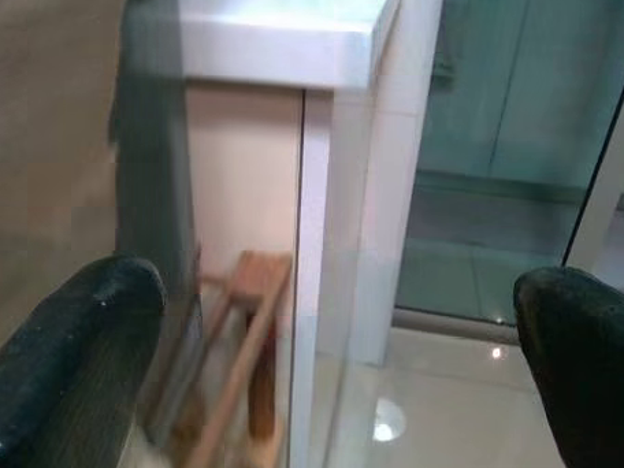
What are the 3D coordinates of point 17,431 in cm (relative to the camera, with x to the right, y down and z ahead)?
(-3.2, 2.2, 6.0)

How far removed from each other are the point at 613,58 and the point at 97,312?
1080mm

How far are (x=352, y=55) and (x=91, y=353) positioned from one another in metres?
0.292

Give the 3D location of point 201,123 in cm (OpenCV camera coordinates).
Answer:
(-7.6, -7.5, 38.0)

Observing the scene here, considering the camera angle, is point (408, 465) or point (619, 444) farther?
point (408, 465)

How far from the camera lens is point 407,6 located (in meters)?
0.808

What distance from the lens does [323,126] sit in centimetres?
37.3

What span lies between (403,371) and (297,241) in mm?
743

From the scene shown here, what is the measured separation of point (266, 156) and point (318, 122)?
0.046 m

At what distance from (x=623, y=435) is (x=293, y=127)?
32.3cm

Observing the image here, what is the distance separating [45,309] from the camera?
7.8 centimetres

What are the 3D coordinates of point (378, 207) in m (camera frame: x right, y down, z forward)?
(0.113, -0.046, 0.977)

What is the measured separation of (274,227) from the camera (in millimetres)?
425

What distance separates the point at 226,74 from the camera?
34.5 cm

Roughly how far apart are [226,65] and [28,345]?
0.298m

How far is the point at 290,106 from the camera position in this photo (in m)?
0.365

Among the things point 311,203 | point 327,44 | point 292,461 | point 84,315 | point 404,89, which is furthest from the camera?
point 404,89

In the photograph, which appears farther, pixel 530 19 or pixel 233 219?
pixel 530 19

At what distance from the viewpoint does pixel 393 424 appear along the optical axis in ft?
3.285

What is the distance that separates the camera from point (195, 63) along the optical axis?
0.343 m

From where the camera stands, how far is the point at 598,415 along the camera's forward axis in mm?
77

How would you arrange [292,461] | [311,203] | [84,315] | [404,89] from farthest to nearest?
1. [404,89]
2. [292,461]
3. [311,203]
4. [84,315]

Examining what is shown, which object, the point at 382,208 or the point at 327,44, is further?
the point at 382,208
